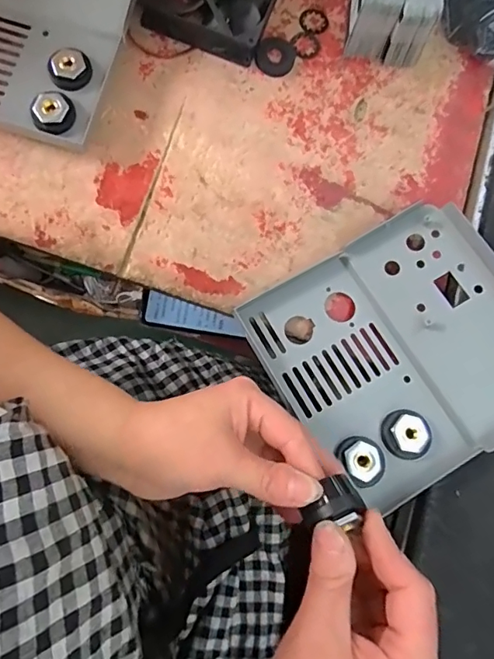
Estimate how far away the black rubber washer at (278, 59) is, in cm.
38.3
